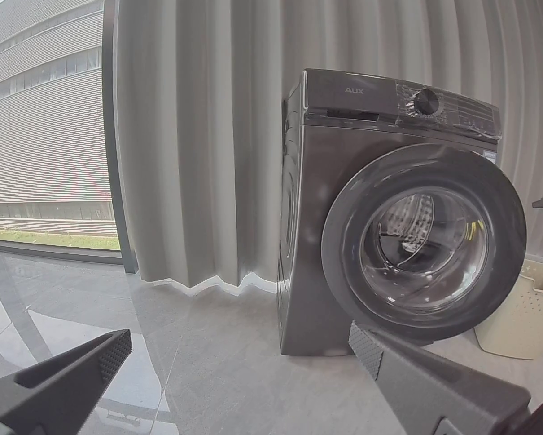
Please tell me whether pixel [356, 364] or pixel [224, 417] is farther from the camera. pixel [356, 364]
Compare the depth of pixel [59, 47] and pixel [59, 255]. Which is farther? pixel [59, 255]
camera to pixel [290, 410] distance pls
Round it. 0.55 metres
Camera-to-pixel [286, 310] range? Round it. 0.69 metres
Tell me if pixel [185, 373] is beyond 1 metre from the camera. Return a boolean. false
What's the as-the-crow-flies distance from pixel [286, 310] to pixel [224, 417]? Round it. 0.36 metres
